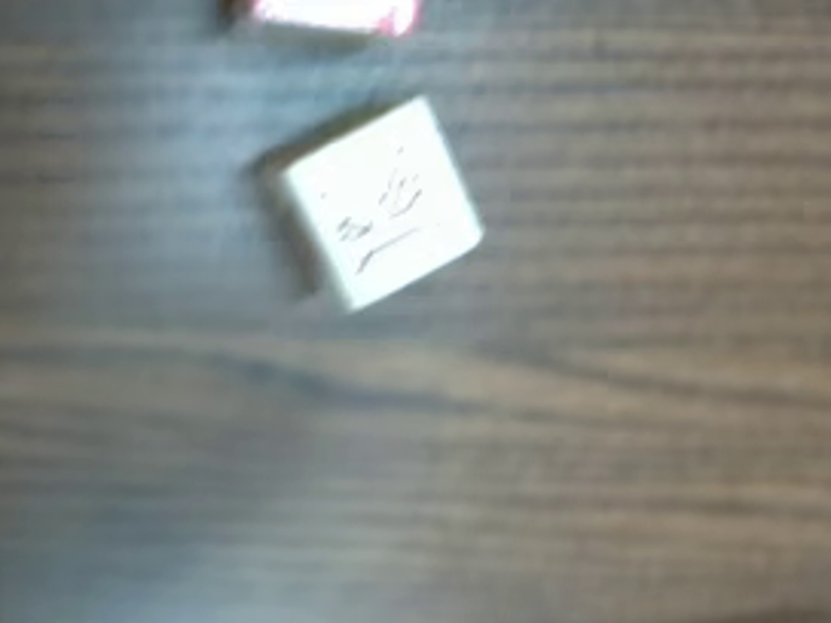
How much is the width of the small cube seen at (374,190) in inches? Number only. 1.2
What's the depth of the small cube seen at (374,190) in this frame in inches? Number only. 7.3
